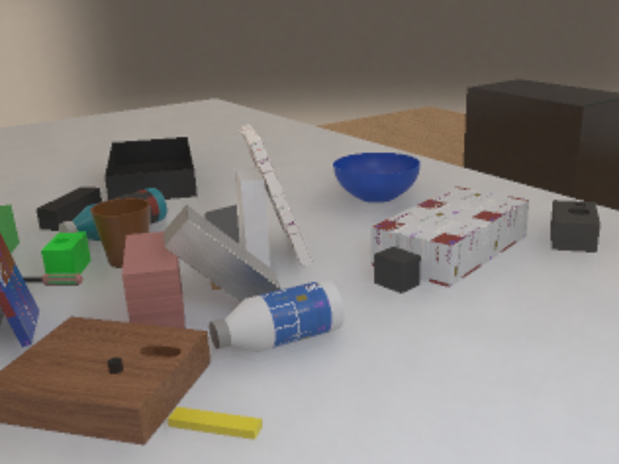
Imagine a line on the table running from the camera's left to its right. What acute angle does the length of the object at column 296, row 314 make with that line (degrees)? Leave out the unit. 27
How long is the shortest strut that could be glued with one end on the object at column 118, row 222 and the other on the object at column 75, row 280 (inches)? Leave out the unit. 2.2
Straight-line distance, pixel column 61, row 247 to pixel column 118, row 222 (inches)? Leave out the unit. 3.2
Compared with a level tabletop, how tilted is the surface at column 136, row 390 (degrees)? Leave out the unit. 1
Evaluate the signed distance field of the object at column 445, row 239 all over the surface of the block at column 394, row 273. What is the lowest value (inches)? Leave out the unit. 0.4
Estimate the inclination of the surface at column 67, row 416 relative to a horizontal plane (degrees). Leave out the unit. 90
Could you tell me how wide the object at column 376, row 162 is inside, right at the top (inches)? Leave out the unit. 5.8
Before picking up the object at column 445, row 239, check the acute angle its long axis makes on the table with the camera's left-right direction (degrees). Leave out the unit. 49
